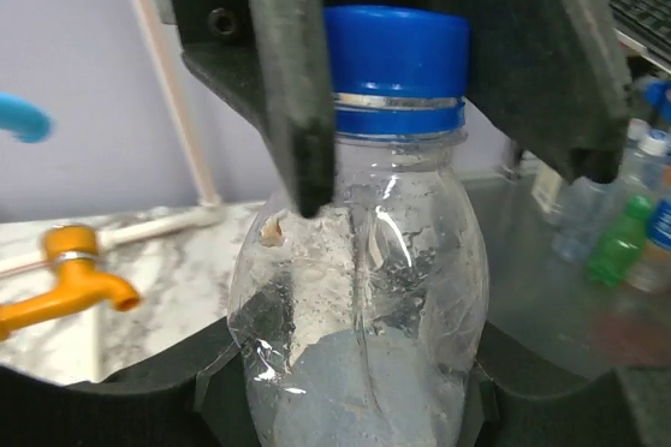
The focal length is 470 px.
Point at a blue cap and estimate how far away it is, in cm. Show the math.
Location: (397, 53)
Opposite edges: (394, 133), (397, 8)
Size in pixels = sqrt((397 - 394)**2 + (133 - 8)**2) = 125 px
Actual size ~ 1.9 cm
Depth = focal length * actual size / size in pixels = 470 * 1.9 / 125 = 7.1 cm
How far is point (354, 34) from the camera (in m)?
0.07
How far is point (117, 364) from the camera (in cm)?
61.8
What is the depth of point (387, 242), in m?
0.08
